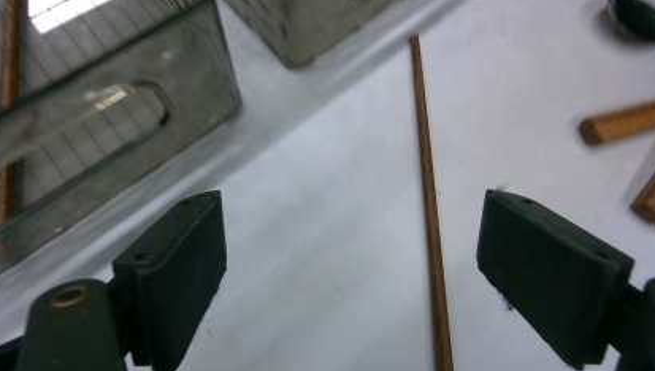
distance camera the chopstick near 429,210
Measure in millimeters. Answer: About 172 mm.
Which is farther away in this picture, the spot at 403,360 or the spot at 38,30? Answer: The spot at 38,30 is farther.
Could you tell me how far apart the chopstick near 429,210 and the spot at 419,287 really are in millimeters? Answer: Roughly 38 mm.
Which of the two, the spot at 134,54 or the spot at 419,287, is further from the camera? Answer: Farther: the spot at 419,287
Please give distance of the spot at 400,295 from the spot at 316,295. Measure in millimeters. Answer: Straight line: 39 mm.
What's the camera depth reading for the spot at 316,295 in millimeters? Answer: I'd estimate 157 mm.
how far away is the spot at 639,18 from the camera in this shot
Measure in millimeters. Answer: The camera is 208 mm from the spot at 639,18.
